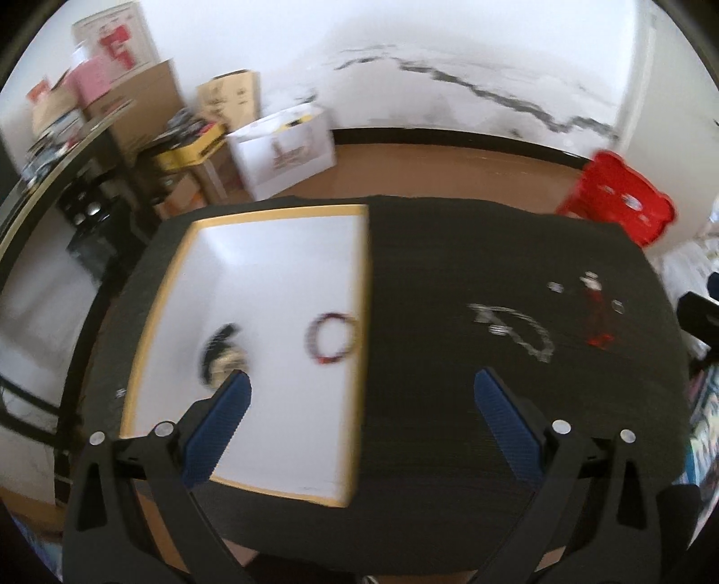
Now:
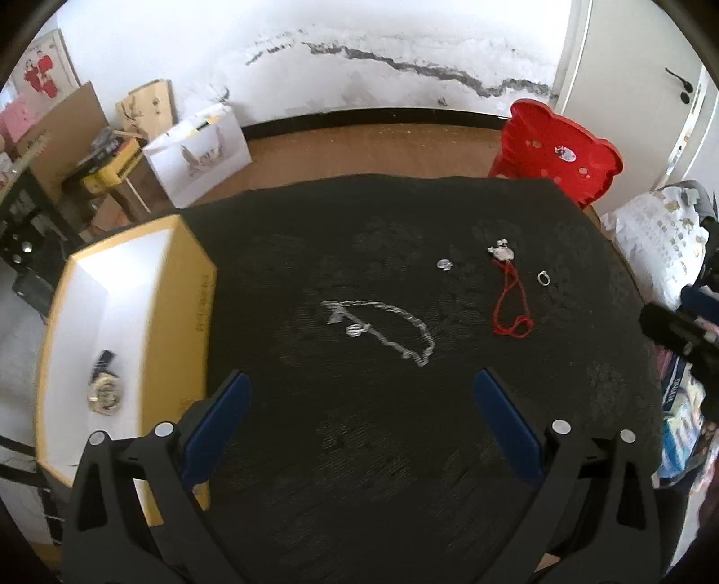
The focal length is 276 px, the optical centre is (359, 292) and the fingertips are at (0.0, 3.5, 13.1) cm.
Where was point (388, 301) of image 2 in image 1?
[517, 309]
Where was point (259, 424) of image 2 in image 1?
[419, 403]
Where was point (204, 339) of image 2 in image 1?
[365, 323]
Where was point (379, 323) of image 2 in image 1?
[513, 326]
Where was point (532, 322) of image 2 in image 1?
[610, 339]
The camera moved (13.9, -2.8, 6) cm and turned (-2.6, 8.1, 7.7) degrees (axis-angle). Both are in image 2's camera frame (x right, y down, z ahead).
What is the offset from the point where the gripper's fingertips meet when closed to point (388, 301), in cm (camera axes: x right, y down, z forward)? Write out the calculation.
In image 1: (517, 309)
Lens distortion: too large to triangulate
Depth by eye ≈ 31.1 cm
Right of the camera = (x - centre x) · depth / focal length = (388 - 359) · 31.1 / 276 = 3.3 cm
Down from the camera = (y - centre y) · depth / focal length = (301 - 292) · 31.1 / 276 = 1.0 cm
Offset = (right, down, depth) - fingertips = (3.3, 1.0, 31.1) - (0.0, 3.5, 13.1) = (3.3, -2.5, 18.0) cm
Between the fingers? no
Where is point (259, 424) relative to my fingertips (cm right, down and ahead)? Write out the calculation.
In image 1: (419, 403)
Lens distortion: too large to triangulate
Depth by eye ≈ 24.4 cm
Right of the camera ≈ -10.1 cm
Down from the camera ≈ 13.4 cm
Offset = (right, down, depth) - fingertips = (-10.1, 13.4, 24.4) - (0.0, 3.5, 13.1) = (-10.1, 9.9, 11.3) cm
Between the fingers? no
